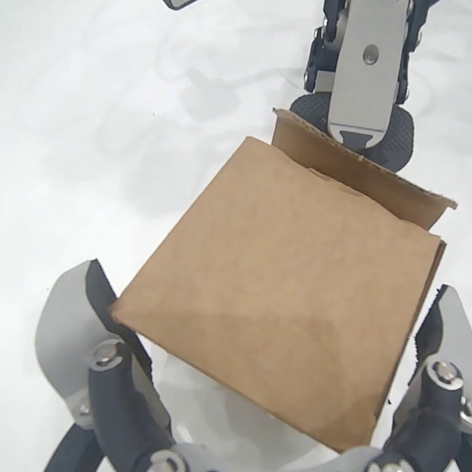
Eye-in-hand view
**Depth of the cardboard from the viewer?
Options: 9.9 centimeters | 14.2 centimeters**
9.9 centimeters

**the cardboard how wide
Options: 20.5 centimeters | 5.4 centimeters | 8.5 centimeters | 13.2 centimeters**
8.5 centimeters

